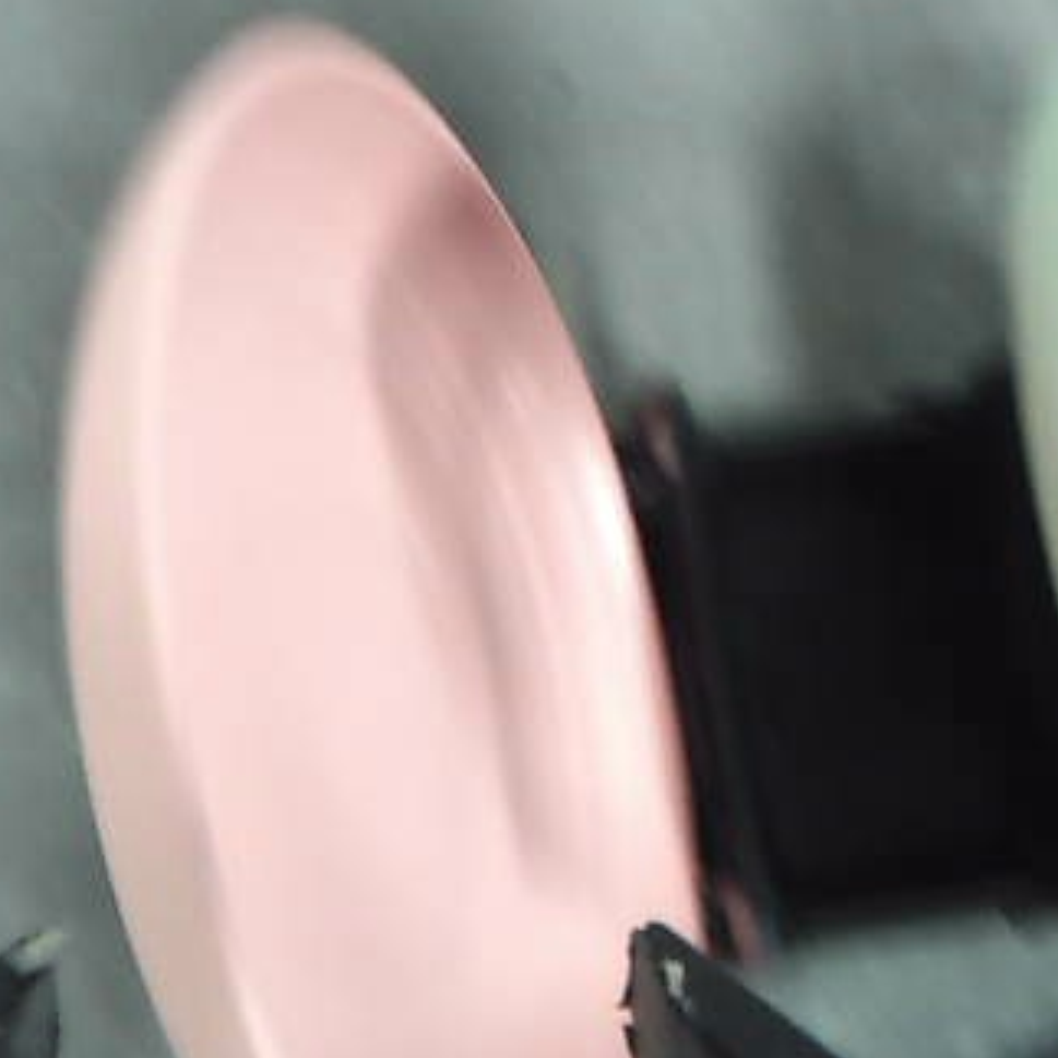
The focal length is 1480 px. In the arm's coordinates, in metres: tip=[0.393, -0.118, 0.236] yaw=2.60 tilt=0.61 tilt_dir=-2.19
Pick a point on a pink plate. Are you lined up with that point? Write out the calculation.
Pink plate: at (358, 820)
Where the gripper would land if lowered vertically: (309, 995)
Offset right in the picture ≈ 0.007 m
Offset up in the picture ≈ 0.027 m
Picture right, in the arm's axes = (cos(yaw), sin(yaw)) = (cos(2.60), sin(2.60)) = (-0.857, 0.516)
Picture up, in the arm's axes = (-sin(yaw), cos(yaw)) = (-0.516, -0.857)
Move = offset right × picture right + offset up × picture up = 0.007 × (-0.857, 0.516) + 0.027 × (-0.516, -0.857) = (-0.020, -0.020) m
Target = tip + move = (0.393, -0.118) + (-0.020, -0.020) = (0.373, -0.138) m
Length of the move = √((-0.020)² + (-0.020)²) = 0.028 m
Lined up (within 0.02 m)? 0.028 ≥ 0.02, so no
